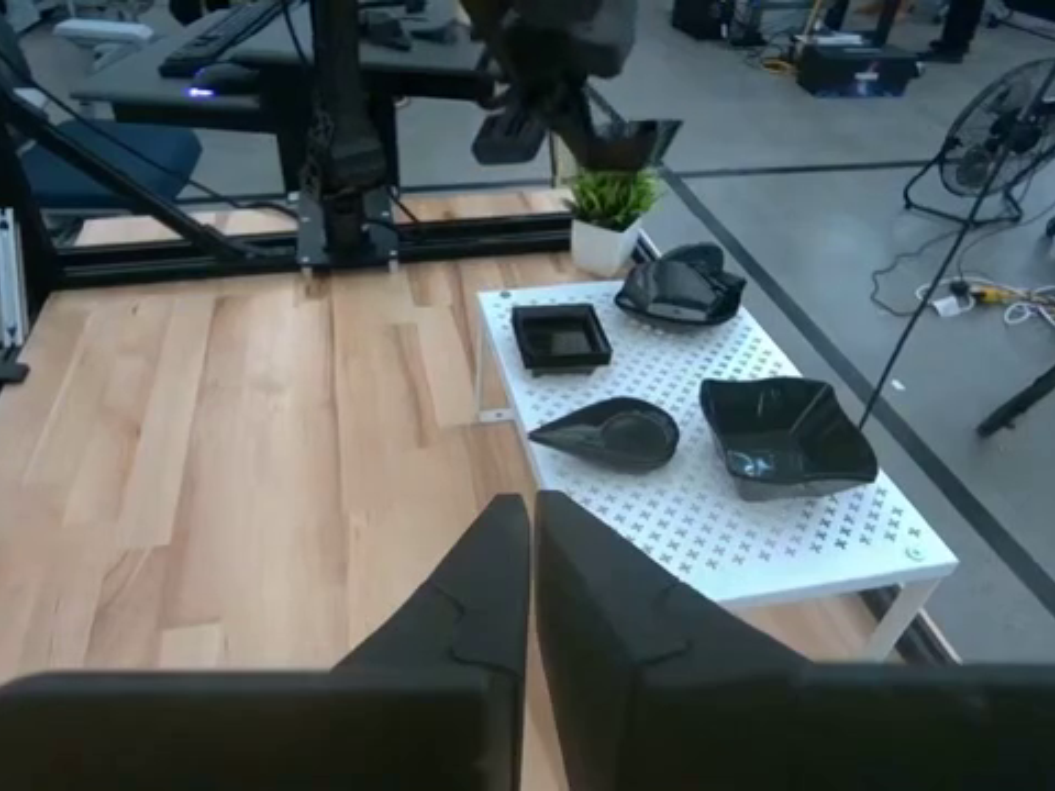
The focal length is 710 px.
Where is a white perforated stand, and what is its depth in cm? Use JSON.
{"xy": [790, 550], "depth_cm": 40.5}
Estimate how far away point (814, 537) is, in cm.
41.1
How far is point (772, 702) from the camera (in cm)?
4.1
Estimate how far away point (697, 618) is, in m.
0.067
